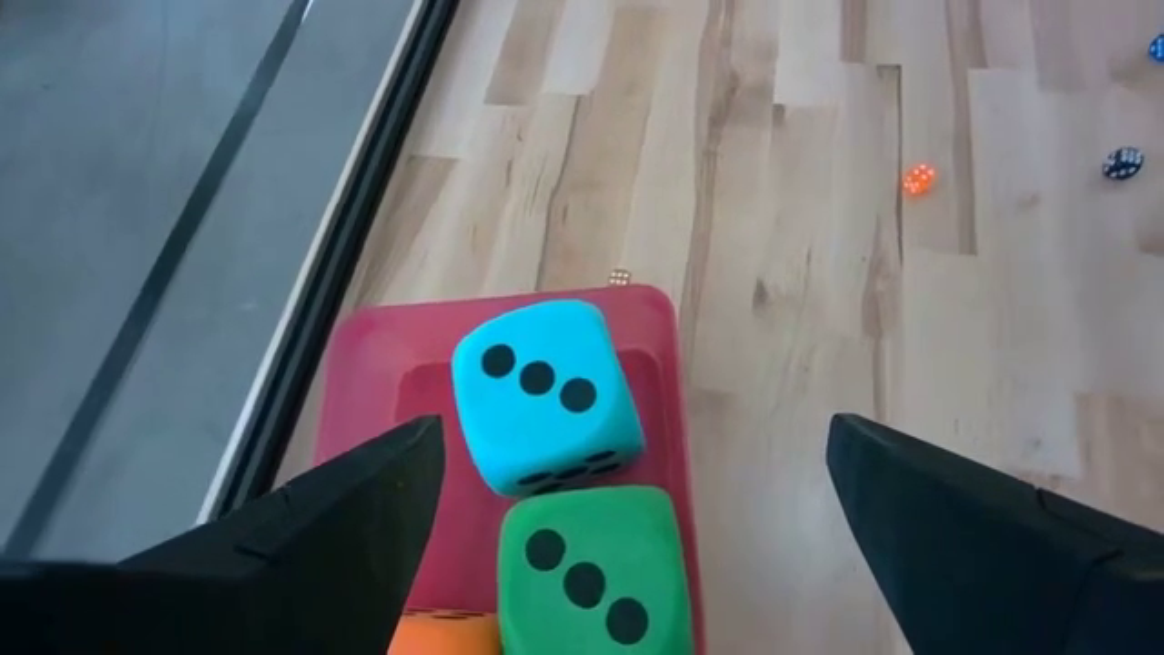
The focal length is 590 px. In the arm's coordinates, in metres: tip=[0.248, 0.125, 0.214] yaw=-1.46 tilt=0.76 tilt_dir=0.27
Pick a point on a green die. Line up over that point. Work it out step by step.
Green die: pixel (592, 579)
Spot straight below the gripper: (664, 519)
Error right in the picture ~ -0.030 m
Error up in the picture ~ -0.024 m
Picture right, in the arm's axes = (cos(yaw), sin(yaw)) = (cos(-1.46), sin(-1.46)) = (0.111, -0.994)
Picture up, in the arm's axes = (-sin(yaw), cos(yaw)) = (0.994, 0.111)
Move = error right * picture right + error up * picture up = -0.030 * (0.111, -0.994) + (-0.024) * (0.994, 0.111) = (-0.027, 0.027) m
Target = tip + move = (0.248, 0.125) + (-0.027, 0.027) = (0.221, 0.152) m
Distance to move = sqrt((-0.027)**2 + 0.027**2) = 0.038 m
Already lined up (within 0.02 m)? 0.038 >= 0.02, so no
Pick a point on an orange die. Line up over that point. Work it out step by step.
Orange die: pixel (919, 179)
Spot straight below the gripper: (664, 519)
Error right in the picture ~ 0.173 m
Error up in the picture ~ 0.214 m
Picture right, in the arm's axes = (cos(yaw), sin(yaw)) = (cos(-1.46), sin(-1.46)) = (0.111, -0.994)
Picture up, in the arm's axes = (-sin(yaw), cos(yaw)) = (0.994, 0.111)
Move = error right * picture right + error up * picture up = 0.173 * (0.111, -0.994) + 0.214 * (0.994, 0.111) = (0.232, -0.148) m
Target = tip + move = (0.248, 0.125) + (0.232, -0.148) = (0.480, -0.023) m
Distance to move = sqrt(0.232**2 + (-0.148)**2) = 0.275 m
Already lined up (within 0.02 m)? 0.275 >= 0.02, so no
